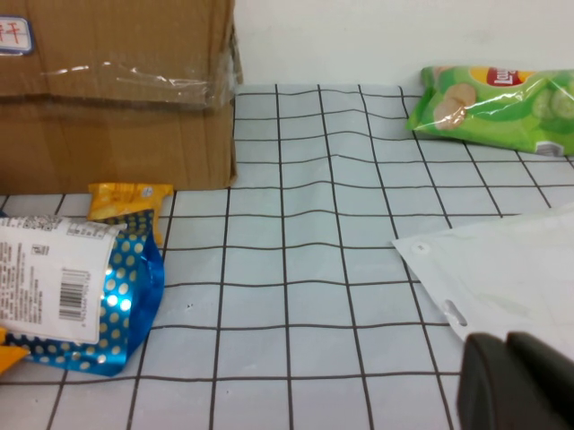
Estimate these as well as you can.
What is the Euclidean distance between the white pouch @ (502, 269) and the spot at (534, 65)? Answer in centimetres. Reply in plain English.
distance from the white pouch @ (502, 269) to the spot at (534, 65) is roughly 30.6 cm
how far away is the spot at (404, 115) from the camera in this shot
Answer in centimetres. Reply in plain English.
The depth of the spot at (404, 115) is 61.4 cm.
Depth of the white pouch @ (502, 269) from the viewer? Answer in centimetres. Reply in plain English.
The white pouch @ (502, 269) sits 44.8 cm from the camera.
Depth of the spot at (310, 132) from the viewer? Answer in centimetres. Reply in plain English.
Measured from the camera, the spot at (310, 132) is 57.9 cm away.
How far does the camera sit from the spot at (165, 403)? Answer in centimetres. Reply in plain English.
By my estimate, the spot at (165, 403) is 34.3 cm from the camera.
Of the spot at (534, 65) and the spot at (376, 246), is the latter farther from the camera?
No
Is the spot at (122, 48) more distant from the camera than 20 cm?
Yes
